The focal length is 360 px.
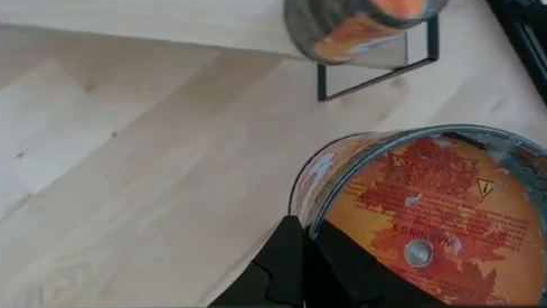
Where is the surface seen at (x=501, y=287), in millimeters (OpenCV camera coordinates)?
(77, 45, 122)

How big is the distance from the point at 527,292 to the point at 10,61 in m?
0.415

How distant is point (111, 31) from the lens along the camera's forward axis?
23.2cm

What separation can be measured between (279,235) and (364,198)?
4.3 centimetres

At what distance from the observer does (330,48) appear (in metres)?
0.259

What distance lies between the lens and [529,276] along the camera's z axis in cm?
12.2

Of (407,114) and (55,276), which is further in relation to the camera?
(407,114)

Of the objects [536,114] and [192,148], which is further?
[536,114]

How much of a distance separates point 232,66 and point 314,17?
18.8cm

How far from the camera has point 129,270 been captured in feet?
1.171

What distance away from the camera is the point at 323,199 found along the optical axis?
0.315 feet

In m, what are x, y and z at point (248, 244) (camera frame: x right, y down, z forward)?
(-0.028, 0.103, 0.407)

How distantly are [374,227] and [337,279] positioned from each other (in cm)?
5.8

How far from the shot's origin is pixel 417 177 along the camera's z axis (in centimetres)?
12.1

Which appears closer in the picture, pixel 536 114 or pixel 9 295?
pixel 9 295

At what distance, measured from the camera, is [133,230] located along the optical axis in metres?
0.362

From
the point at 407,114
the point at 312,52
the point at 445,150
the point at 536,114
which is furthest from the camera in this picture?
the point at 536,114

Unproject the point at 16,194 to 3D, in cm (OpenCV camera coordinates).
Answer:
(-23.9, 3.7, 32.5)

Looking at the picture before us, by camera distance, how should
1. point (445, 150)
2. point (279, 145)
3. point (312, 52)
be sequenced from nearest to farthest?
point (445, 150) < point (312, 52) < point (279, 145)

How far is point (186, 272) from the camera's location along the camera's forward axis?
14.88 inches

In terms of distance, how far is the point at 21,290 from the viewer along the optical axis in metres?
0.321

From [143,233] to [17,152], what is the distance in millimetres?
139

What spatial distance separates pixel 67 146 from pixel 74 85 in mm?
60
